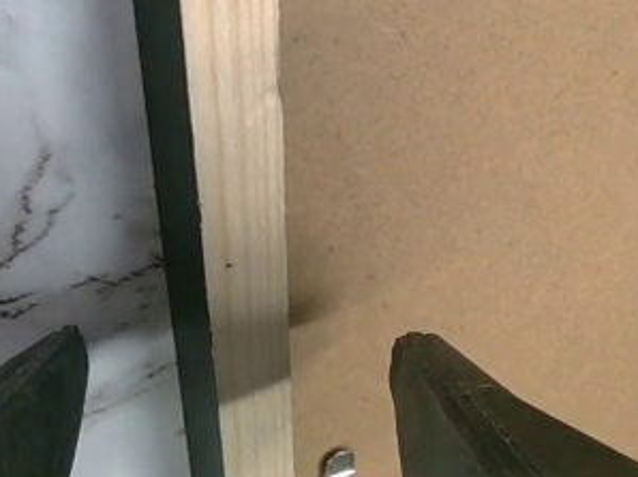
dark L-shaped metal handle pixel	Not in view
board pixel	(615,48)
